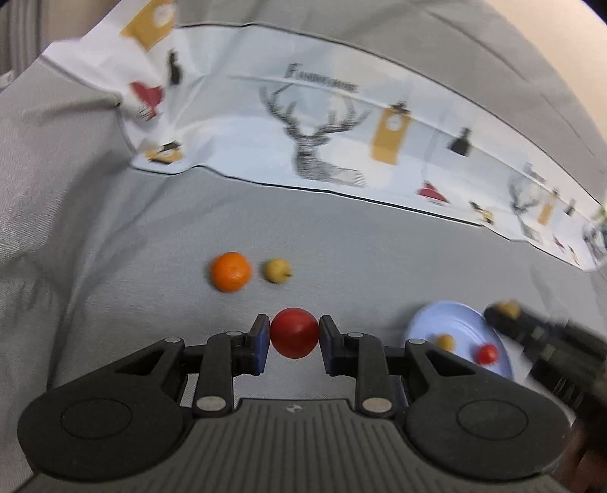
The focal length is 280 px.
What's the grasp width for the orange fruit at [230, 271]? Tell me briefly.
0.039 metres or so.
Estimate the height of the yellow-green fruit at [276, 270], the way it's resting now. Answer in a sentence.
It's 0.018 metres tall.
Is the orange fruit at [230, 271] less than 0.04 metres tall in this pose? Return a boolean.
true
